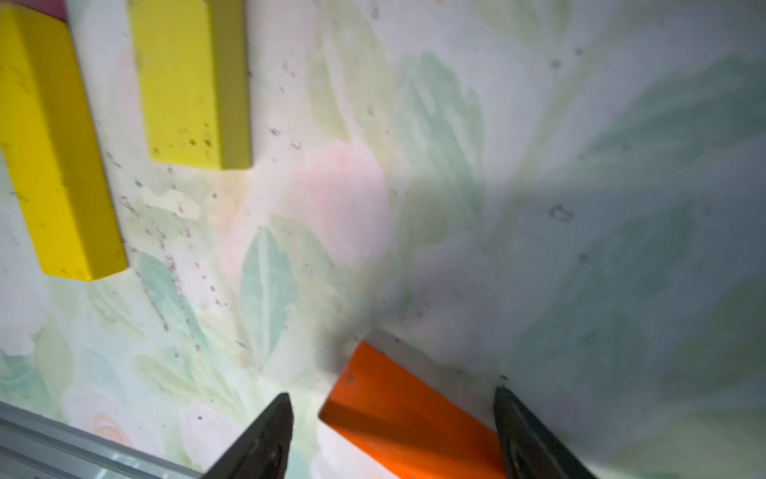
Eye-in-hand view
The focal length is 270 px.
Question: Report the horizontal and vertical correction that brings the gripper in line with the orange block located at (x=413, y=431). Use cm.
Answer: Translate 0.9cm to the right and 0.5cm down.

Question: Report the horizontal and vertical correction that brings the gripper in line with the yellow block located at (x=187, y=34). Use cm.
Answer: Translate 5.6cm to the left and 10.4cm up.

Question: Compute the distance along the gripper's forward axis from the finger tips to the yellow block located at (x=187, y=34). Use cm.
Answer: About 2.9cm along the axis.

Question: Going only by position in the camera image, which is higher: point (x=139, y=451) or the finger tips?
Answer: The finger tips are higher in the camera image.

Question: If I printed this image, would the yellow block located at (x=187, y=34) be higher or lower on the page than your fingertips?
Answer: In the image, the yellow block located at (x=187, y=34) appears higher than the fingertips.

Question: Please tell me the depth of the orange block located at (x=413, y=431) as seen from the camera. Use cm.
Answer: Close to 9.1cm.

